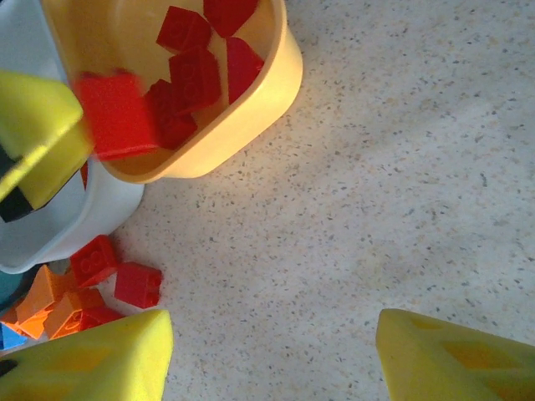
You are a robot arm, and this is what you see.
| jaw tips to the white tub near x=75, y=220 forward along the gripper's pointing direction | 14.2 cm |
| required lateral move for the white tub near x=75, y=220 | left |
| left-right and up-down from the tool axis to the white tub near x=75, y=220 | left by 14.6 cm; down by 4.6 cm |
